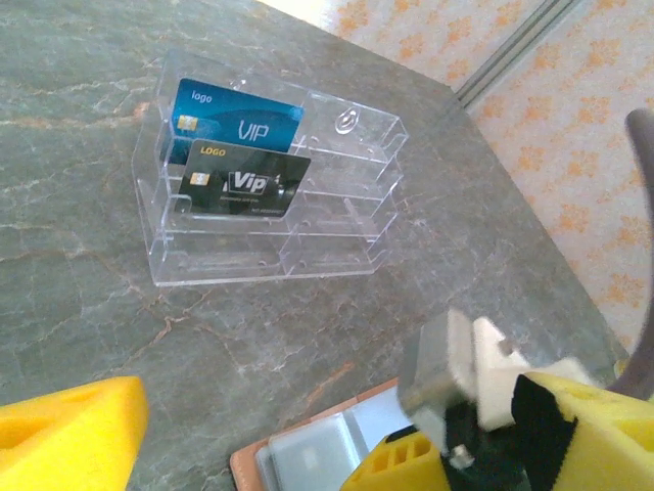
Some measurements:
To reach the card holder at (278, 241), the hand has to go left.
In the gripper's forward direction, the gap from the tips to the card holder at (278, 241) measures 22.5 cm.
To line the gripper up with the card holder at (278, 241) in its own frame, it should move 4.0 cm to the left and 6.6 cm down.
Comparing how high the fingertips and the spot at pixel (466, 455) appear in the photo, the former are higher.
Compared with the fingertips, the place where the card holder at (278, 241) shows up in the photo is higher.
